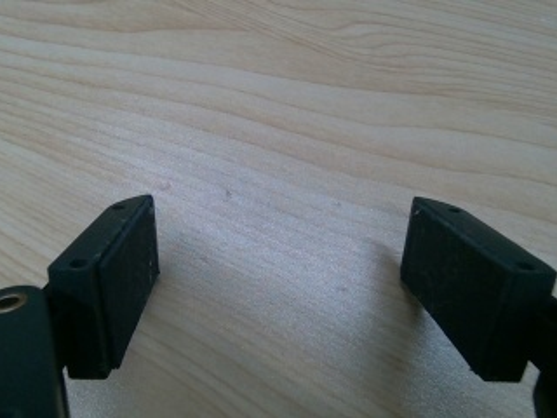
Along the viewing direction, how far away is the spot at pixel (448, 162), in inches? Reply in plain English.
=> From the lens, the spot at pixel (448, 162) is about 5.0 inches away.
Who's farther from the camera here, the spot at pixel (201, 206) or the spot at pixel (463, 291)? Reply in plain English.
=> Depth comparison of the spot at pixel (201, 206) and the spot at pixel (463, 291): the farther is the spot at pixel (201, 206).
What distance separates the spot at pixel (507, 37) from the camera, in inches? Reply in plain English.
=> By my estimate, the spot at pixel (507, 37) is 6.2 inches from the camera.
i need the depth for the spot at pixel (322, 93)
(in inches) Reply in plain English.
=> Seen from the camera, the spot at pixel (322, 93) lies at a depth of 5.4 inches.
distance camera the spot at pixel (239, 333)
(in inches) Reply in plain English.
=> The depth of the spot at pixel (239, 333) is 3.8 inches.
